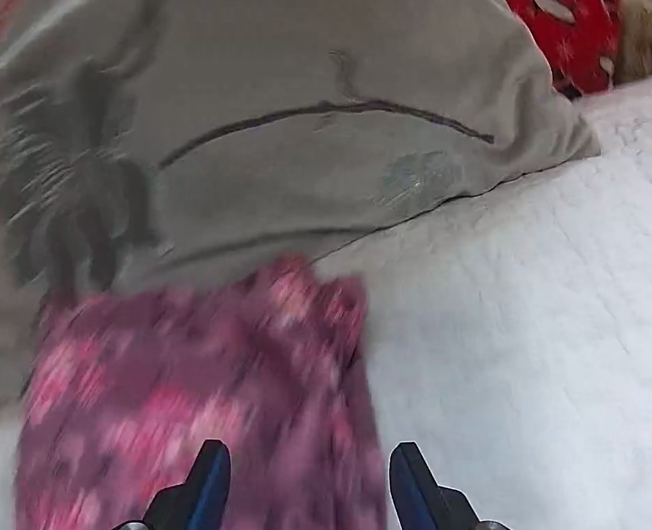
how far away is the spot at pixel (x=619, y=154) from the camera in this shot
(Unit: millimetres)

195 millimetres

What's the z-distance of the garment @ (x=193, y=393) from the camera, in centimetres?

17.2 centimetres

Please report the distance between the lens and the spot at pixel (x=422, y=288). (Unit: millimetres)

200 millimetres

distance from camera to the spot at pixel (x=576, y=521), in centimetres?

10.7 centimetres

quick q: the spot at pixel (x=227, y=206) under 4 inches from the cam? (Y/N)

N

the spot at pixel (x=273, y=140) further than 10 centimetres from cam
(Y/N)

Y

